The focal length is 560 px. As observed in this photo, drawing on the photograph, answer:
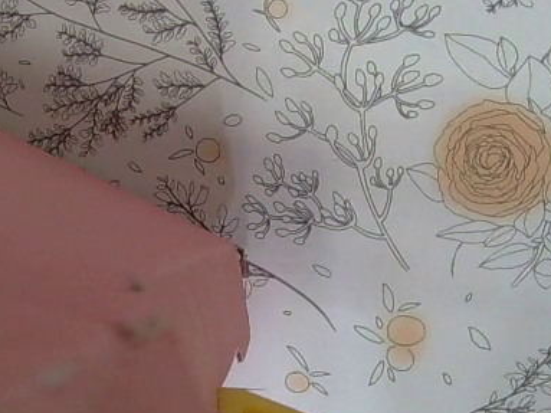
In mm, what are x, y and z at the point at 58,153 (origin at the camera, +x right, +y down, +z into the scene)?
(-82, -20, 204)

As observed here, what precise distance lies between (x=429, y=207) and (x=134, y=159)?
10.5cm

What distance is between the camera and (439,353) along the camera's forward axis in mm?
203

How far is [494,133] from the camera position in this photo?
0.644 feet

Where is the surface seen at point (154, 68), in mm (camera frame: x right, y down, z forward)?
(-44, -50, 200)

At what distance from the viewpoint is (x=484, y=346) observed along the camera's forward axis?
0.202m

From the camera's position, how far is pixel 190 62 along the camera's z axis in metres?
0.199

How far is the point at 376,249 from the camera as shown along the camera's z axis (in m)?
0.201

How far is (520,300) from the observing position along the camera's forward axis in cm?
20.0

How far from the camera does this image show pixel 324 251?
0.202 m

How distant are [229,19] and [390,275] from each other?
106 mm

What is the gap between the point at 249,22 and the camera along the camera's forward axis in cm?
19.7

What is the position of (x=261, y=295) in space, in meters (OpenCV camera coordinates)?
(-0.006, 0.032, 0.204)

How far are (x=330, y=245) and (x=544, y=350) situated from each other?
0.261 feet

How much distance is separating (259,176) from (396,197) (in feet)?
0.156

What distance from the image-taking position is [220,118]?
200 millimetres

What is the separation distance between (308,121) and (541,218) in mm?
84

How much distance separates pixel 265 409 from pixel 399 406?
0.442 feet
